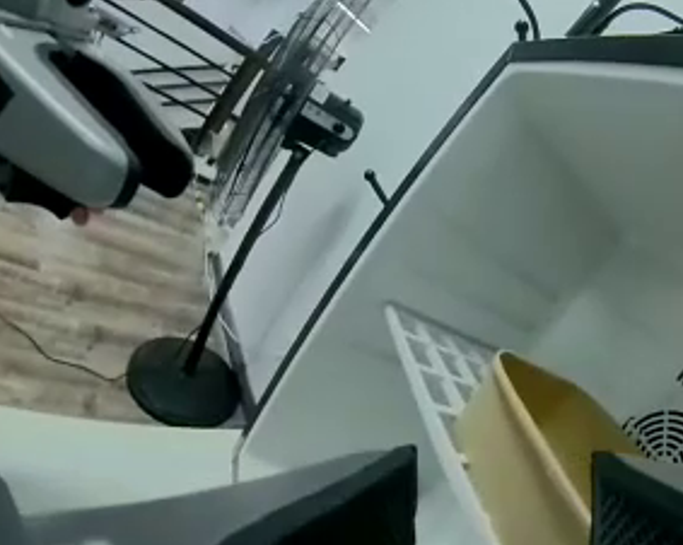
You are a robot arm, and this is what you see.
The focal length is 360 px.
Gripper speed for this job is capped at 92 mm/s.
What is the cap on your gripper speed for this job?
My gripper speed is capped at 92 mm/s.
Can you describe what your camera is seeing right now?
My gripper is above an open white compartment holding a tan bin and a white rack, with a black pedestal fan standing on a wood-look floor in the background.
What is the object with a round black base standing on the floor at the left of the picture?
A pedestal fan
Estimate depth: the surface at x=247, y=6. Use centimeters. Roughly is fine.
The surface at x=247, y=6 is at a depth of 420 cm.
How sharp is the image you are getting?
It is somewhat soft and low in detail, though the main objects are still clear.
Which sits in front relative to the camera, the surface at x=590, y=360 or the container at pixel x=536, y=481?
The nearer to the camera, of the surface at x=590, y=360 and the container at pixel x=536, y=481, is the container at pixel x=536, y=481.
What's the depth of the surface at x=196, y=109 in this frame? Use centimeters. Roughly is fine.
The picture puts the surface at x=196, y=109 at a depth of 357 cm.
